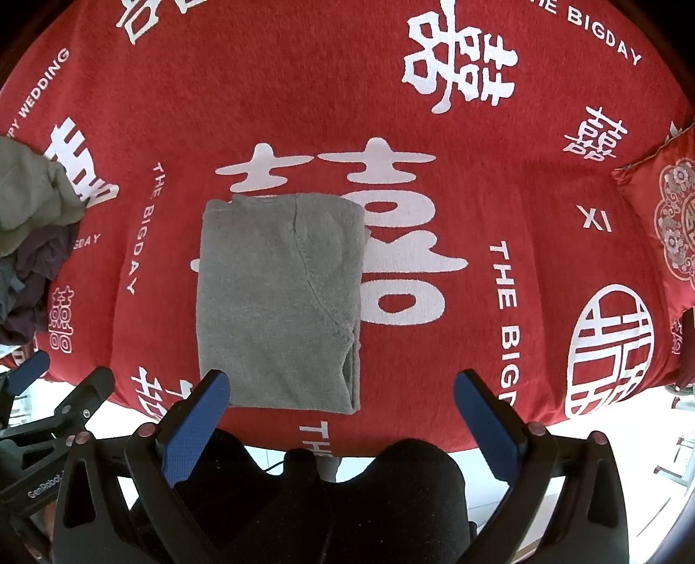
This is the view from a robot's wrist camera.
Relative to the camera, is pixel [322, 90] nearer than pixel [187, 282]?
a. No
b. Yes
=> b
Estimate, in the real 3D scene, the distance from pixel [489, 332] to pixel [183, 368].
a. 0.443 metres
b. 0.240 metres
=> a
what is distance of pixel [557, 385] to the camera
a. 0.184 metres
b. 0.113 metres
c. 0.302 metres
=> c
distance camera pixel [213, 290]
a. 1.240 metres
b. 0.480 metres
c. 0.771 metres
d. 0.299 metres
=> d
